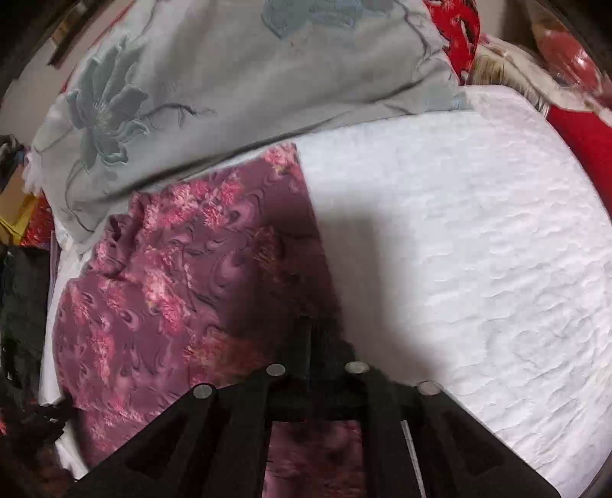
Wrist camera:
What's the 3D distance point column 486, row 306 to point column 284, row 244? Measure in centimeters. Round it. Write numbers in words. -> Thirteen centimetres.
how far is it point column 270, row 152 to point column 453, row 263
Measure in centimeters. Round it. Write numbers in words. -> Seventeen centimetres.
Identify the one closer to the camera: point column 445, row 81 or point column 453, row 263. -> Point column 453, row 263.
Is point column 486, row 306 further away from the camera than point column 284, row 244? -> No.
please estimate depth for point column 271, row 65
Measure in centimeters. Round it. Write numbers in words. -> Fifteen centimetres.
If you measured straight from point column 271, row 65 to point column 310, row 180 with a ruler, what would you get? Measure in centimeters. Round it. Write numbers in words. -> Eleven centimetres.
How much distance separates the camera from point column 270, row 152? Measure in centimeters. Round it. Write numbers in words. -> Nineteen centimetres.
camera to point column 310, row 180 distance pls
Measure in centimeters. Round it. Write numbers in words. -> Eighteen centimetres.
